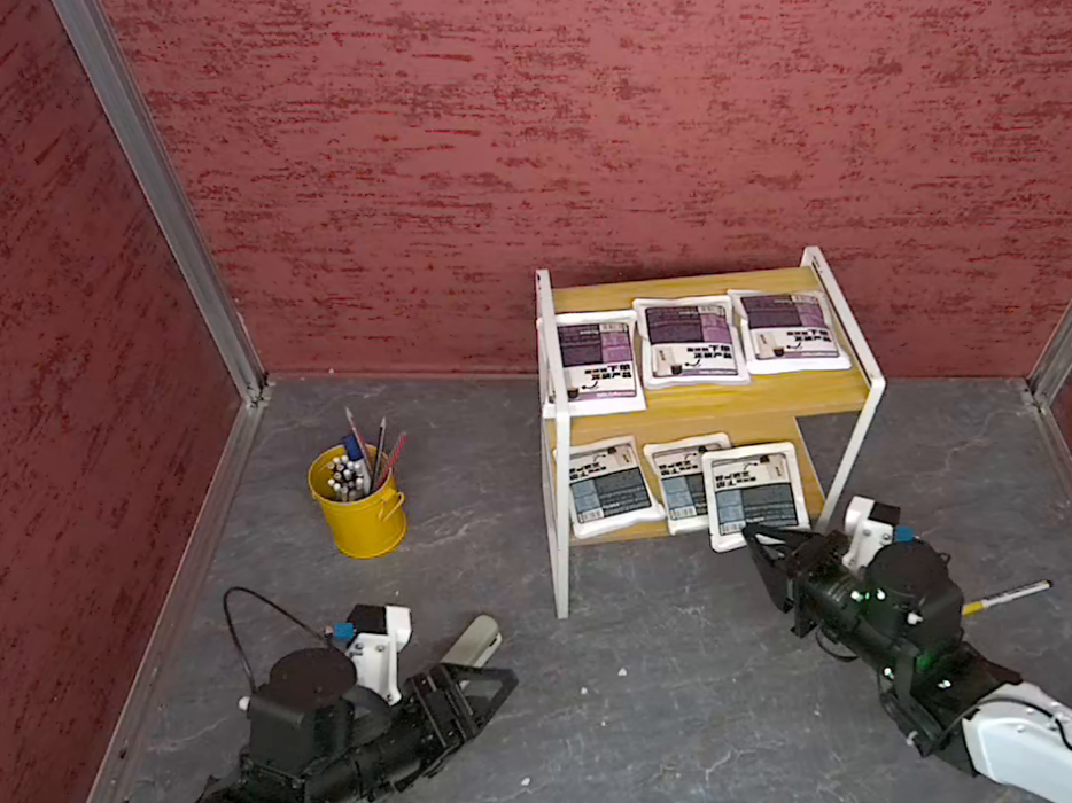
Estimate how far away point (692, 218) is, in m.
1.05
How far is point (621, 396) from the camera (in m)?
0.75
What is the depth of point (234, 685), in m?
0.93
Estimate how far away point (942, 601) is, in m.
0.62
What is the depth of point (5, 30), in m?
0.77
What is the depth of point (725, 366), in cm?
77.1
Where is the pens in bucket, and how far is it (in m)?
(358, 469), 1.000 m
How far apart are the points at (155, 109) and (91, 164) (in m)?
0.11
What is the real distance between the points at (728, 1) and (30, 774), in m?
1.03
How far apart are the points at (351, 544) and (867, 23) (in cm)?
83.6
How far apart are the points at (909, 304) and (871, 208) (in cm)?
18.5
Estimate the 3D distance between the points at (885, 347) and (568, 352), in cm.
64.7
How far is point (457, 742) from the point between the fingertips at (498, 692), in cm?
10.3
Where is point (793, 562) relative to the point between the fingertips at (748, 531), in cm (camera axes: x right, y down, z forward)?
2.3, 1.8, -10.2
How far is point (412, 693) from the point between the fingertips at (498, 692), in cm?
10.8
